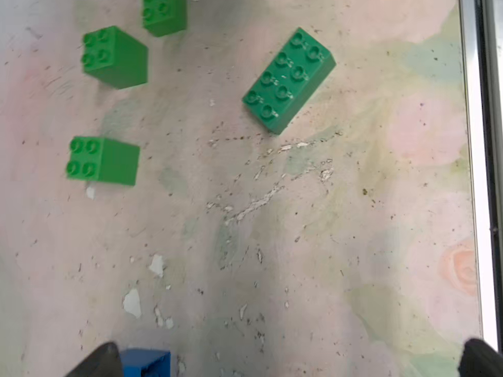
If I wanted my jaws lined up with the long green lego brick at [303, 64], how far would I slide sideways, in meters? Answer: 0.009 m right.
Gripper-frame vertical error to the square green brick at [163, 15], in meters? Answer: 0.052 m up.
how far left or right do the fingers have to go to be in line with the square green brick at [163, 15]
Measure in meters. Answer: 0.103 m left.
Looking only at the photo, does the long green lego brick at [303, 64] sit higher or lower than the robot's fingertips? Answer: Higher.
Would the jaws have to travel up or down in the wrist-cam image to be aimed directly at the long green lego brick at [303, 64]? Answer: Up.
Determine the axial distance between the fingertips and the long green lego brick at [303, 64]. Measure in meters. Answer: About 0.170 m.
